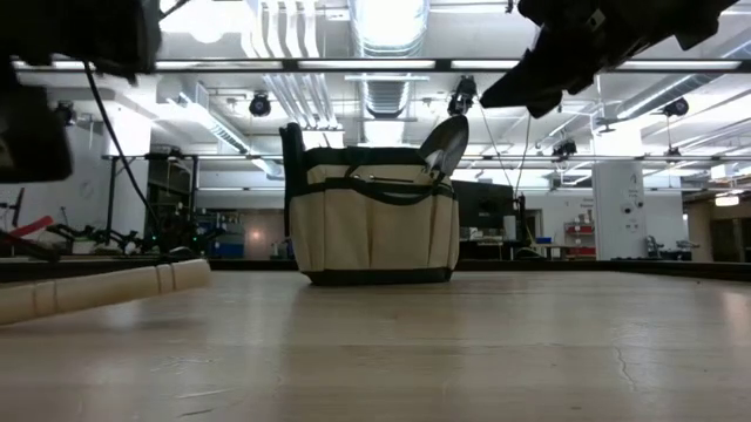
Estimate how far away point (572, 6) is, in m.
0.337
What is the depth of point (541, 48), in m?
0.339
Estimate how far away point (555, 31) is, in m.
0.324
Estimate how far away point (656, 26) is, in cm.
33.9
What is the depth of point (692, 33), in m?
0.359
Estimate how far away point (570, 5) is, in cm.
34.5
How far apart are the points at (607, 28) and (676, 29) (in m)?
0.108
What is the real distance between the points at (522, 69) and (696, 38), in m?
0.172
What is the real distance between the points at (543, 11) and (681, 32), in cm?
13.4
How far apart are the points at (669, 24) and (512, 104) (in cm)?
14.7
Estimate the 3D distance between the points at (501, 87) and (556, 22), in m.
0.093
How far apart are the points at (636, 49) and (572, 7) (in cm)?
7.1
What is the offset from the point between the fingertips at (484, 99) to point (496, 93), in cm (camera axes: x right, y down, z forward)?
0.9, -0.2, -1.2
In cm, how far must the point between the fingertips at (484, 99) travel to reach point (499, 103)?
1.7
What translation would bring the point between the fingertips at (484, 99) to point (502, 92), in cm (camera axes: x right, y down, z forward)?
1.3, -0.3, -1.3
